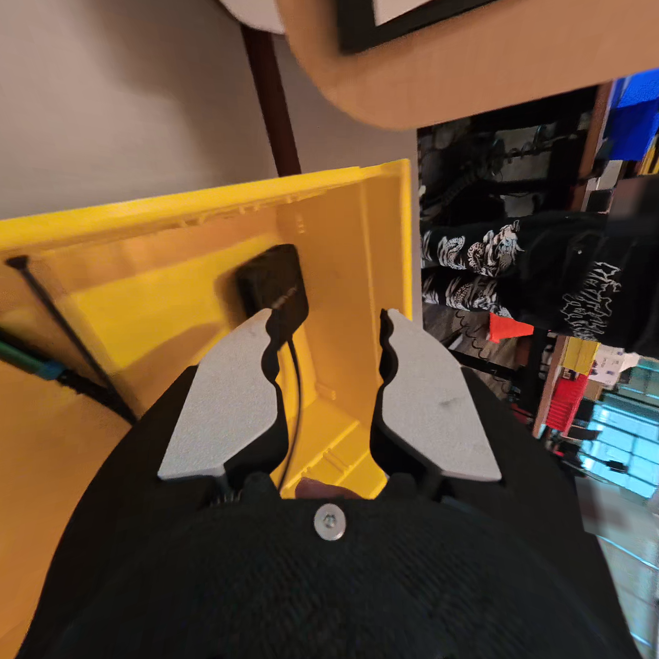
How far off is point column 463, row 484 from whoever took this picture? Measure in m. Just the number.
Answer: 0.060
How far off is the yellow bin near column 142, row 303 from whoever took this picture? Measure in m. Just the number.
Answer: 0.160
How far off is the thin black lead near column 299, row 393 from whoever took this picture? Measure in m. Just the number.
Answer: 0.246
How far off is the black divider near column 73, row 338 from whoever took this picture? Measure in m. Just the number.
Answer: 0.138
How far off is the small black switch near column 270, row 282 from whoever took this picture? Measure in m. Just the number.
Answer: 0.187
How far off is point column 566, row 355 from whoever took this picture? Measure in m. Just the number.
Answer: 1.382
